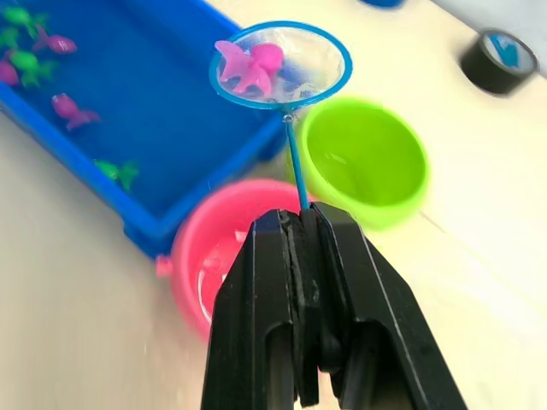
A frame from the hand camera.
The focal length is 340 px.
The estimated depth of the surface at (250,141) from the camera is 0.266 meters.
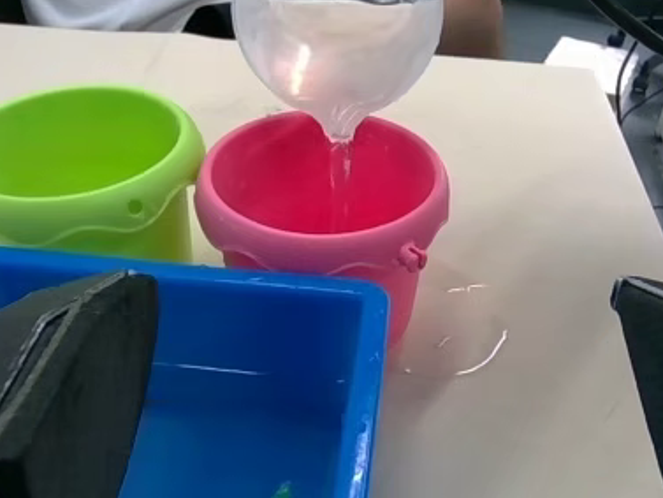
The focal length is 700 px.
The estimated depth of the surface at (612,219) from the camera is 0.450 meters.
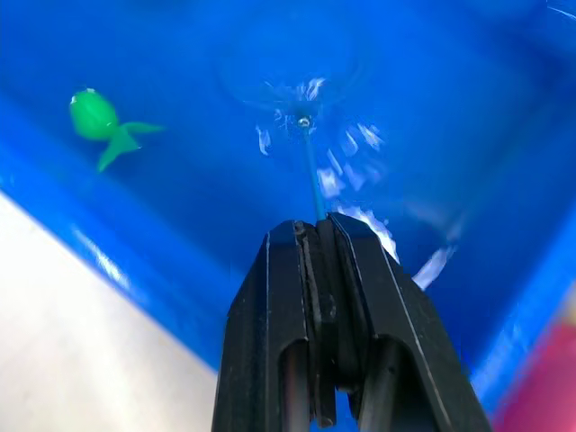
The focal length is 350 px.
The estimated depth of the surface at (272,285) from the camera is 0.063 meters.
